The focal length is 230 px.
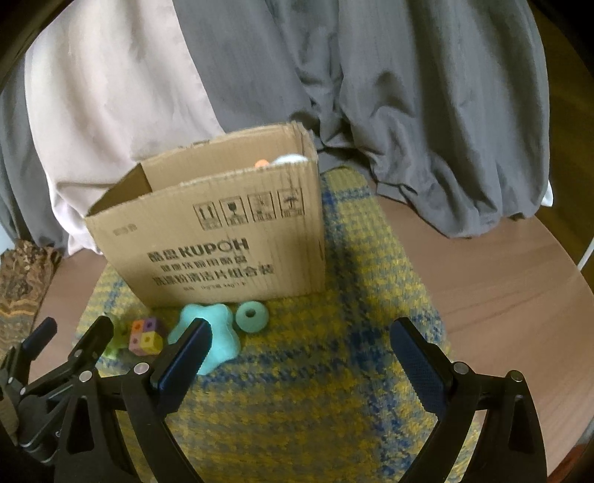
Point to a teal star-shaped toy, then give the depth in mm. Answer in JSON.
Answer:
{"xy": [224, 340], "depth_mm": 193}

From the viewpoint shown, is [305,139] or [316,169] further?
[305,139]

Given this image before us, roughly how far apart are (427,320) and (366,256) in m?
0.111

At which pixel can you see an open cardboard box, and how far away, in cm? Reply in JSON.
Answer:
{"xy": [222, 237], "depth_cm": 17.9}

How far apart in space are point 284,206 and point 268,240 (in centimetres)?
3.5

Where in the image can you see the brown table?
(501, 289)

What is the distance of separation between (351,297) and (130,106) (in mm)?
468

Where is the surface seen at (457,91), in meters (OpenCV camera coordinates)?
(0.212, -0.220, 0.192)

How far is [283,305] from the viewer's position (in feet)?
0.796

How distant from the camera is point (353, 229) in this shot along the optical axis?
0.321 meters

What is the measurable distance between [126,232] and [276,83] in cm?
29.7

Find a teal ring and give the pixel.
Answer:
(252, 315)

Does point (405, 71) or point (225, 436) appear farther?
point (405, 71)

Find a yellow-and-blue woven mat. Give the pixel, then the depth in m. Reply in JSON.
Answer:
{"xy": [316, 389], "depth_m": 0.174}

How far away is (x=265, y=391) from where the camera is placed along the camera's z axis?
0.579 ft

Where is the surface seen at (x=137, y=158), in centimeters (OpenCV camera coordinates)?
(-33.3, -19.8, 35.2)

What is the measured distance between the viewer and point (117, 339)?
0.201m

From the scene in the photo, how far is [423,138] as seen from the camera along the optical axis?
0.347m

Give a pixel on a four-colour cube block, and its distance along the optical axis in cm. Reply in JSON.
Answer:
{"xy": [144, 336], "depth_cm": 20.4}

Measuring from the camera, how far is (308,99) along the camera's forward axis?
0.315 m

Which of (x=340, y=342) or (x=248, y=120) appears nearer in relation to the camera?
(x=340, y=342)

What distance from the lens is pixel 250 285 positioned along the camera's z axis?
22.5 cm

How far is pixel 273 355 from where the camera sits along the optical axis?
203mm
